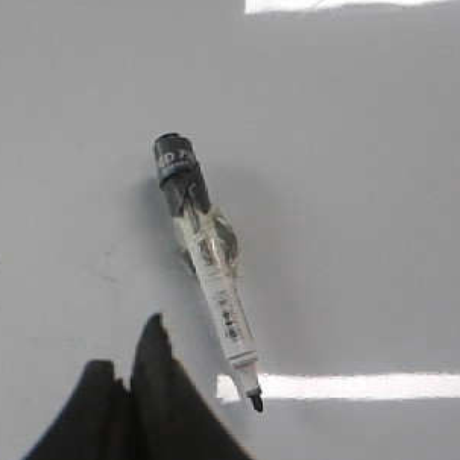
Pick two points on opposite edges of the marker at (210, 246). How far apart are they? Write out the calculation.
Real span ≈ 12.0 cm
Edges: (168, 133), (256, 371)
Apparent span = √((256 − 168)² + (371 − 133)²) = 254 px
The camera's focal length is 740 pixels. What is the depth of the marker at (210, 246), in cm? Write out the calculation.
Depth = focal length × real span ÷ apparent span = 740 × 12.0 ÷ 254 = 35.0 cm
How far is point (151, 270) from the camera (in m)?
0.373
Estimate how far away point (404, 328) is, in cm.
36.0
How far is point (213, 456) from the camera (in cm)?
9.0
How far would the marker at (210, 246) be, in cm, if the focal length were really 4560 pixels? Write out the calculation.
Depth = focal length × real span ÷ apparent span = 4560 × 12.0 ÷ 254 = 215.4 cm
